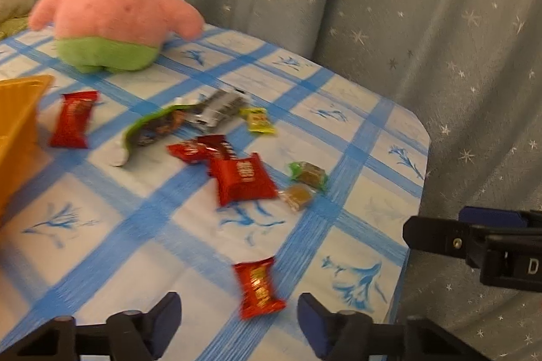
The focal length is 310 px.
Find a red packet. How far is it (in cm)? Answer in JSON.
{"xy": [245, 179], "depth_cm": 26.1}
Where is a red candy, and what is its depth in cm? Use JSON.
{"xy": [259, 300], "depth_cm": 21.3}
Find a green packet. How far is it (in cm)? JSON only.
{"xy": [303, 172], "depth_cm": 29.3}
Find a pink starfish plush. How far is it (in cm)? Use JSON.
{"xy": [110, 19], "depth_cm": 29.1}
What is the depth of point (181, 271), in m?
0.231
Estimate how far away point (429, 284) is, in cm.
77.5
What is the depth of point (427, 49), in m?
0.403
